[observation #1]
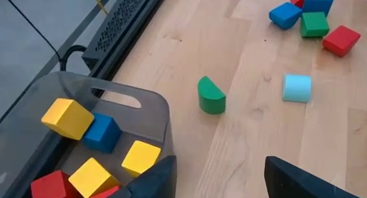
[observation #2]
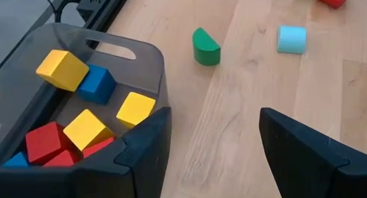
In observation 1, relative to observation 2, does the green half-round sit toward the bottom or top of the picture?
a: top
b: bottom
b
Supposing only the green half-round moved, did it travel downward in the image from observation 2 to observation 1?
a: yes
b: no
a
